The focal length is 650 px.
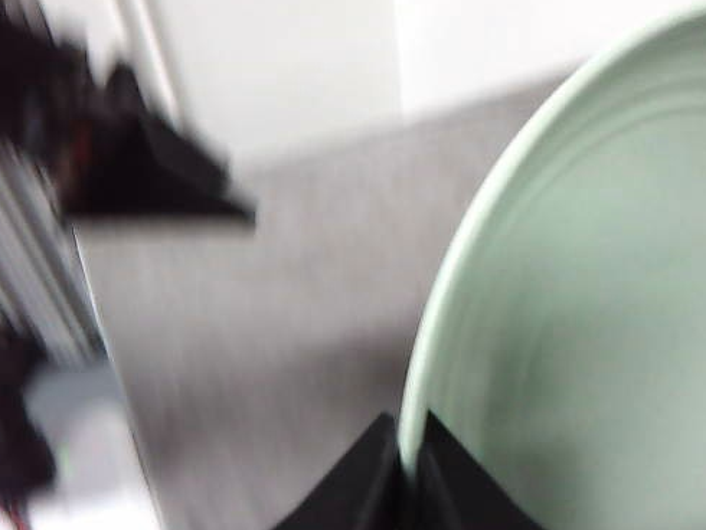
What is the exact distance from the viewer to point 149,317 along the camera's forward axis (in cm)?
64.7

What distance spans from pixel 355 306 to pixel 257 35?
1.004 m

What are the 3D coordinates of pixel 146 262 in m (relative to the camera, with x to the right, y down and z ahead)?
(-0.224, -0.002, 0.729)

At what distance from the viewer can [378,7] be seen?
1513 millimetres

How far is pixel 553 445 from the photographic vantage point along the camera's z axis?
148 millimetres

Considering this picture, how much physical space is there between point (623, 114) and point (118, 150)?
0.798ft

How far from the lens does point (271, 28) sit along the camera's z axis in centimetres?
144.1

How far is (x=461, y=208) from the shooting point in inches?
28.88

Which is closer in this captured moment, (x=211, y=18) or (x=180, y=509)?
(x=180, y=509)

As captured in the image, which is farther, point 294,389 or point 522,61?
point 522,61

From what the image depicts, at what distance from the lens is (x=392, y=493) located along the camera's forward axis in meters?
0.105

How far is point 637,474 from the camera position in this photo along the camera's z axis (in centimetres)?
15.9

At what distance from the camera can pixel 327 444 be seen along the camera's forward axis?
486 millimetres

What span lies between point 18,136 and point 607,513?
10.90 inches

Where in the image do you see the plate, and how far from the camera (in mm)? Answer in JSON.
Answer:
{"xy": [651, 326], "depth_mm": 151}

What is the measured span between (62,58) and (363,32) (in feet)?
4.332

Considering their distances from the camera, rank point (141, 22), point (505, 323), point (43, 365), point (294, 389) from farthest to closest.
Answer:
point (141, 22), point (294, 389), point (43, 365), point (505, 323)

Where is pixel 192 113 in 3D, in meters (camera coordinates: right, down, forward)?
(-0.350, -0.333, 1.470)
